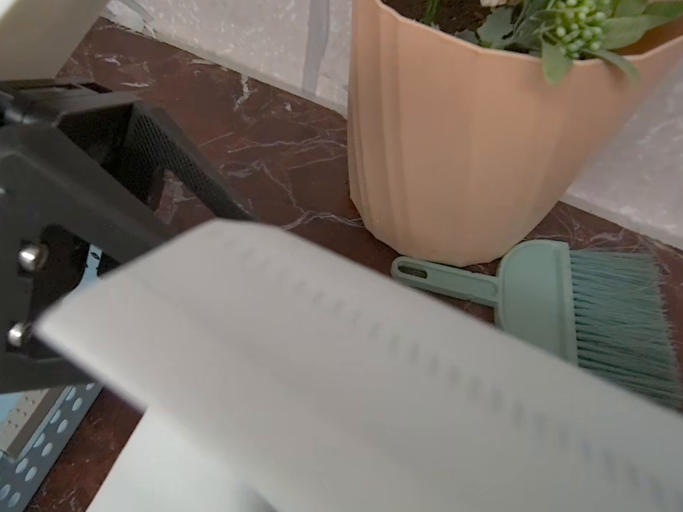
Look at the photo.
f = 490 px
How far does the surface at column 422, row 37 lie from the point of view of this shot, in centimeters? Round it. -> ~27 centimeters
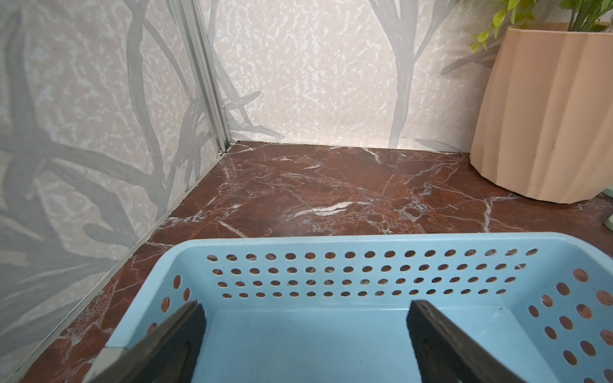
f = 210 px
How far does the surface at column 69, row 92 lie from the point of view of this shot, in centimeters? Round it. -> ~24 centimeters
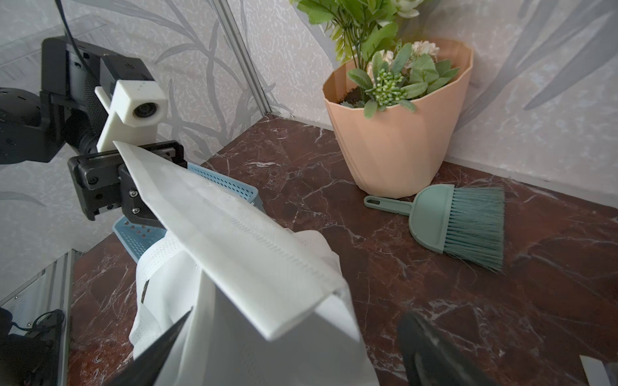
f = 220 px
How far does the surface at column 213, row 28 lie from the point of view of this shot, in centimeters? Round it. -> ~66 centimeters
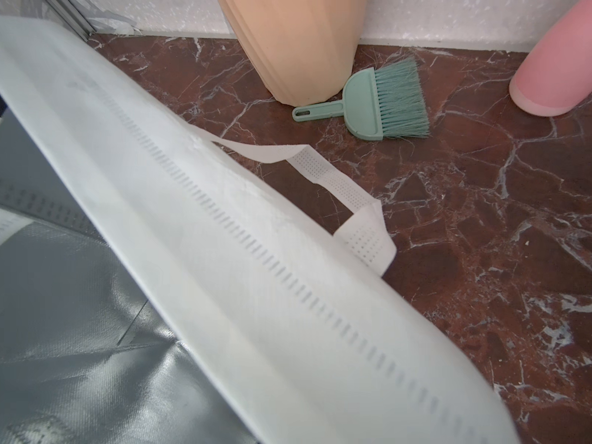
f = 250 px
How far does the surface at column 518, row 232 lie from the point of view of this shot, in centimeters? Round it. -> ~29 centimeters
